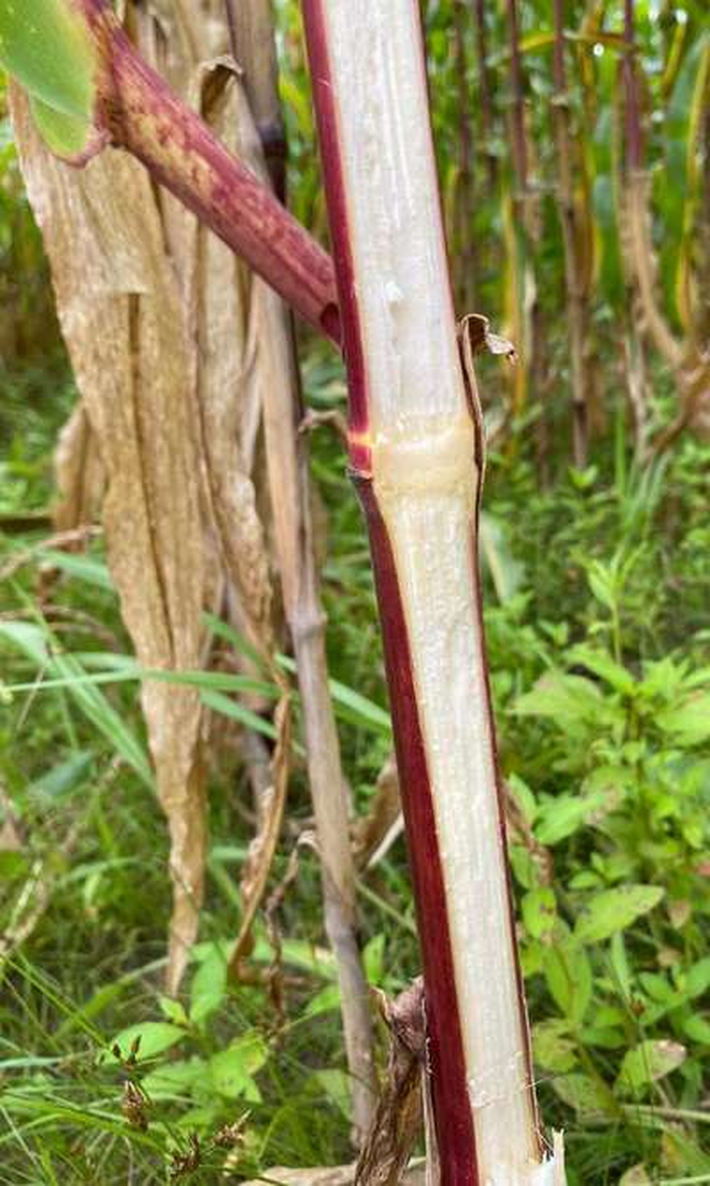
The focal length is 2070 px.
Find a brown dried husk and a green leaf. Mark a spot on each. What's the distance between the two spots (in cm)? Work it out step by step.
Brown dried husk: at (134, 453), depth ≈ 86.8 cm
Green leaf: at (565, 703), depth ≈ 91.9 cm
Gap across the image ≈ 21.5 cm
Depth gap = 91.9 - 86.8 = 5.1 cm
Total distance = √(gap across the image² + depth gap²) = √(21.5² + 5.1²) = 22.1 cm
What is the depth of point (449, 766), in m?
0.636
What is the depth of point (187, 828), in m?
0.898
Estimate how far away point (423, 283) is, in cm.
61.6
